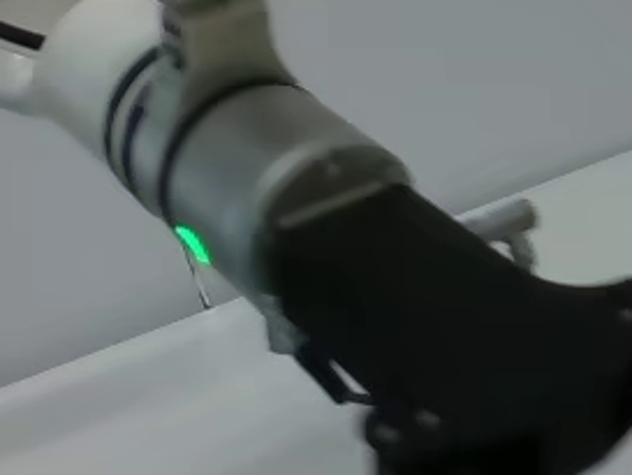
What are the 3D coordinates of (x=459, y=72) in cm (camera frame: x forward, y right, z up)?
(86.0, 8.9, 10.2)

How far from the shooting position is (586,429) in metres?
0.313

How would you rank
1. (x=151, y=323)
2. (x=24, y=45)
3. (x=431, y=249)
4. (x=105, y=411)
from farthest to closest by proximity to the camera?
(x=151, y=323) > (x=105, y=411) > (x=24, y=45) > (x=431, y=249)

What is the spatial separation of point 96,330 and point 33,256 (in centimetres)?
5.8

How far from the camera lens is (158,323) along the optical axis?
33.58 inches

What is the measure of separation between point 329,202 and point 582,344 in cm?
8.2

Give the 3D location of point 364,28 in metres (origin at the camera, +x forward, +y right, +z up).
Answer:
(0.839, 0.029, 0.125)

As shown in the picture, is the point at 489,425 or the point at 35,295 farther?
the point at 35,295

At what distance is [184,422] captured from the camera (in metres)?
0.688

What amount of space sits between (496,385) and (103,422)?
17.43 inches

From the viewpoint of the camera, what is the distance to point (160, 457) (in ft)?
2.153

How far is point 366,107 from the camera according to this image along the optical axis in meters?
0.851

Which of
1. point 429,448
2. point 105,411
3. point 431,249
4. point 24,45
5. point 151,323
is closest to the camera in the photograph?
point 429,448

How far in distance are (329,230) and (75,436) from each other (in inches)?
15.49

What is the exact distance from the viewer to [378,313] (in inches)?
13.13

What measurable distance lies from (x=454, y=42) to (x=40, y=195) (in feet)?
0.863

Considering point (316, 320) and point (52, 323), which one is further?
point (52, 323)

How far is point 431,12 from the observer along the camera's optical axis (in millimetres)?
847

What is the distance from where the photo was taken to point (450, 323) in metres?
0.324

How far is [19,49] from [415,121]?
41.6 centimetres

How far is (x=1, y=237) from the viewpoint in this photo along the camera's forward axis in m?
0.818

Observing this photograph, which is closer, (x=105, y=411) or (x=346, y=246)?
(x=346, y=246)

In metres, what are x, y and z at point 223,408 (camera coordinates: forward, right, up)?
(0.688, -0.045, -0.083)
